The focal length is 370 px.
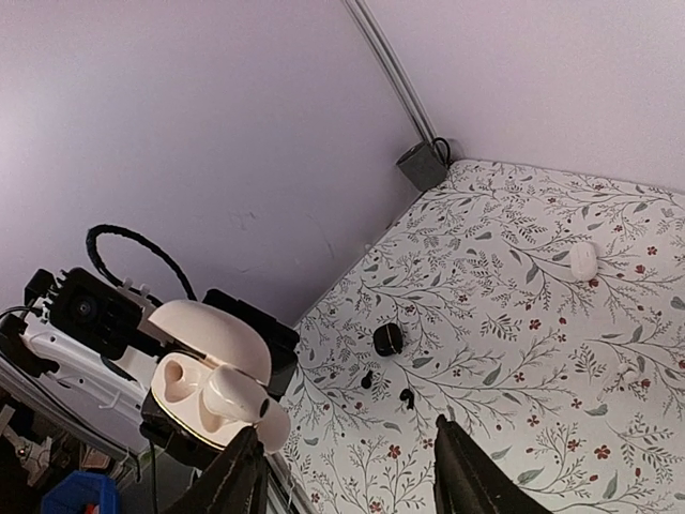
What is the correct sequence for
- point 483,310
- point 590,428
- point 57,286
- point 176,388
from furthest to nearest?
1. point 483,310
2. point 590,428
3. point 57,286
4. point 176,388

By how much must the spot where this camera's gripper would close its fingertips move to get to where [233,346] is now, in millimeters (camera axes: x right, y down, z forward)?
(-33, -26, 6)

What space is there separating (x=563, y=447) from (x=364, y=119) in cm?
70.0

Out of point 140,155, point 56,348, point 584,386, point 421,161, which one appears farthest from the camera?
point 421,161

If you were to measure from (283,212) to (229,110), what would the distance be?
22.6 centimetres

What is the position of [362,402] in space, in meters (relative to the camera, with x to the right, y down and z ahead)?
(0.027, 0.214, 0.504)

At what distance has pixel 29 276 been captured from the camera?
480mm

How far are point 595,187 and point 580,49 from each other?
242mm

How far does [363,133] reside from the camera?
2.509 ft

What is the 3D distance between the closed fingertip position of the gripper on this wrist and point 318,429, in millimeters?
463

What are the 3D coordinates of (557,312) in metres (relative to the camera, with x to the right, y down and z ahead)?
(0.287, 0.077, 0.431)

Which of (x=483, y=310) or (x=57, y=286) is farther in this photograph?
(x=483, y=310)

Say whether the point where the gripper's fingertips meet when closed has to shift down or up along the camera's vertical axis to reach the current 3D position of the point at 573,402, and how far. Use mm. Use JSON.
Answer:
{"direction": "down", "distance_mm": 116}

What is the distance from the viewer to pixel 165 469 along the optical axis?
0.585 m

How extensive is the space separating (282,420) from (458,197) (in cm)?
68.8

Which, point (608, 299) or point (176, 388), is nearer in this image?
point (176, 388)

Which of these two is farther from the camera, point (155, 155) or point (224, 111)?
point (224, 111)

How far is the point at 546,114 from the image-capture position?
54.2 cm

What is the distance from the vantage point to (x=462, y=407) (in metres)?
0.415

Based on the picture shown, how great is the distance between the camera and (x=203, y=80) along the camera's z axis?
1.853 ft

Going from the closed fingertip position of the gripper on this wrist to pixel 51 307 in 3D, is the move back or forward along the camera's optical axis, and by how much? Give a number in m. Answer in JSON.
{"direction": "forward", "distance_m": 0.055}

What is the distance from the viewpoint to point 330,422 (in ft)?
1.655

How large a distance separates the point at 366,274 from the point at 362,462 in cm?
36.5

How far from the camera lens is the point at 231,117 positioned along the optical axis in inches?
24.12

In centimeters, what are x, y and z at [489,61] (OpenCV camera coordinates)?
(25.8, -34.2, 55.1)

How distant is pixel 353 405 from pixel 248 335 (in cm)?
44.9

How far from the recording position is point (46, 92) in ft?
1.383
